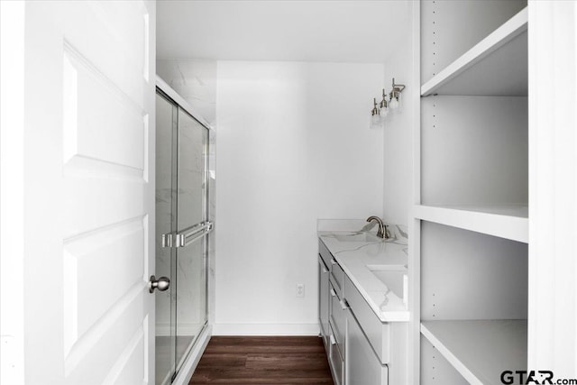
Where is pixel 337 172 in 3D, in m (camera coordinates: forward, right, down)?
(3.20, 0.44, -0.18)

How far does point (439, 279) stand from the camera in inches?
42.9

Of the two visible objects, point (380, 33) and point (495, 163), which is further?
point (380, 33)

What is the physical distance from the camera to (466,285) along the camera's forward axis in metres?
1.09

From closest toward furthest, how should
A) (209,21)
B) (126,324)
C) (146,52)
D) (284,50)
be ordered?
1. (126,324)
2. (146,52)
3. (209,21)
4. (284,50)

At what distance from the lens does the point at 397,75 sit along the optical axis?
2.87 metres

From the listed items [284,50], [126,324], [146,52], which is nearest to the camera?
[126,324]

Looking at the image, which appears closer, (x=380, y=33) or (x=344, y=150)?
(x=380, y=33)

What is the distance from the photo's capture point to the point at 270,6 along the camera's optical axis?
2.23m

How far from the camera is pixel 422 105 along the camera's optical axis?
3.63 feet

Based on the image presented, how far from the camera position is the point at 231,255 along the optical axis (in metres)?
3.17

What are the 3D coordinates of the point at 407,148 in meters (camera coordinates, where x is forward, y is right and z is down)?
(2.65, 0.90, -0.33)

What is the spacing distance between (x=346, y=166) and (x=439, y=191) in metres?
2.10

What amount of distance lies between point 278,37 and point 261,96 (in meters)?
0.60

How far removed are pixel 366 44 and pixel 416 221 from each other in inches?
83.4

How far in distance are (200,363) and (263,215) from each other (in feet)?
4.19

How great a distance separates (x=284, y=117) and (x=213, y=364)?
2086 millimetres

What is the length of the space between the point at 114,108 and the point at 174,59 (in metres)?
2.56

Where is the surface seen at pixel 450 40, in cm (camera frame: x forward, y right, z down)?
(112, 51, -48)

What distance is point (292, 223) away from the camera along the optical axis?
3.19 m

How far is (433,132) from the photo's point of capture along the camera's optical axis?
111 centimetres

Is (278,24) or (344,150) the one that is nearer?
(278,24)

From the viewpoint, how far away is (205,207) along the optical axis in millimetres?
3021
